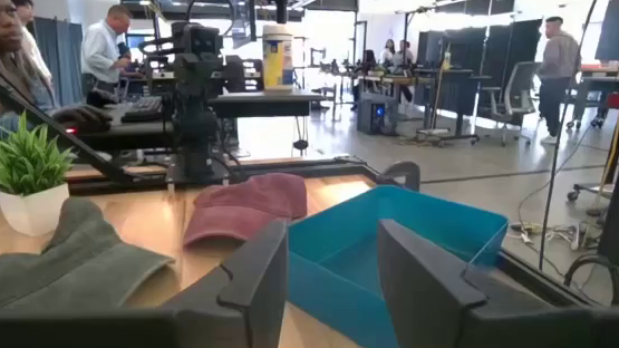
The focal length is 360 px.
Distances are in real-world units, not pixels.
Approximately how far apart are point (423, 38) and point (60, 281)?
15.986 feet

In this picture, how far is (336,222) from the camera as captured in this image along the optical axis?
47.3cm

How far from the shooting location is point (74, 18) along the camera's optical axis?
3.822 meters

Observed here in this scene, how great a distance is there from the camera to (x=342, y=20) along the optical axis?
4705 mm

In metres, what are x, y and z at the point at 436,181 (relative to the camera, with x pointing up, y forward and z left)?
(-0.061, 3.078, -1.074)

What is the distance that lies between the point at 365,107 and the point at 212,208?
13.717ft

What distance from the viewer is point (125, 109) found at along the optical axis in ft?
3.504

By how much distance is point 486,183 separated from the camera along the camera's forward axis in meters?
3.036

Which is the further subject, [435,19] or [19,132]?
[435,19]

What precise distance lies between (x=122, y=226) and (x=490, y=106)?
14.945 ft

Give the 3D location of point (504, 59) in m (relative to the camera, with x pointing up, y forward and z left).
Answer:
(1.326, 4.203, -2.263)

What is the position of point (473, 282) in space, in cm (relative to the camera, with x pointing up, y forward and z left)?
(-2.1, 6.9, -3.1)

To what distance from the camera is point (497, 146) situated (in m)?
4.215

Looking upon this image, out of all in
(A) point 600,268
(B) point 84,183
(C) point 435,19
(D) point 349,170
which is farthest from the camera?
(C) point 435,19

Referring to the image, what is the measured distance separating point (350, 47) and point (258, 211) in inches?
183.47

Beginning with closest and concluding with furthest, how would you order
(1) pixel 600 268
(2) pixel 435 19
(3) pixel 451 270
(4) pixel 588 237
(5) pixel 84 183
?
1. (3) pixel 451 270
2. (5) pixel 84 183
3. (1) pixel 600 268
4. (4) pixel 588 237
5. (2) pixel 435 19

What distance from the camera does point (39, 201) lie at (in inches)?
19.77

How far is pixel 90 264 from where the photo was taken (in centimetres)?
38.1

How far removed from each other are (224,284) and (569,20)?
16.761 ft

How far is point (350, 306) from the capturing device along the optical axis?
32.6 centimetres

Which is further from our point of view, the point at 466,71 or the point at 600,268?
the point at 466,71

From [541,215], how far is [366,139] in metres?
2.214

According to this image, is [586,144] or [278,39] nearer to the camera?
[278,39]
